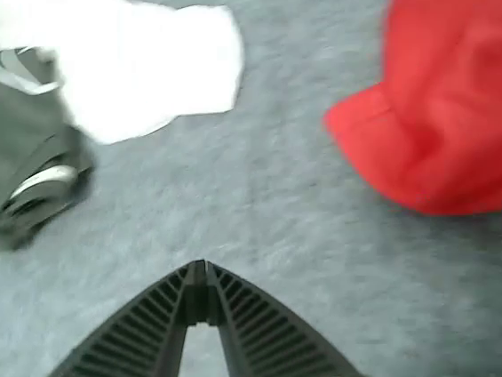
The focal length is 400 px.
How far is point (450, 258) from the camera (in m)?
0.25
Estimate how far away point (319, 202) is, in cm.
27.9
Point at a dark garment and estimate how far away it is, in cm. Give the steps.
Position in the image: (9, 158)
Edge pixels: (21, 47), (25, 243)
Size in pixels = sqrt((25 - 21)^2 + (243 - 47)^2) = 196 px
Physical size: about 18.1 cm
Distance from the camera = focal length * physical size / size in pixels = 400 * 18.1 / 196 = 36.9 cm
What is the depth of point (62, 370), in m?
0.08
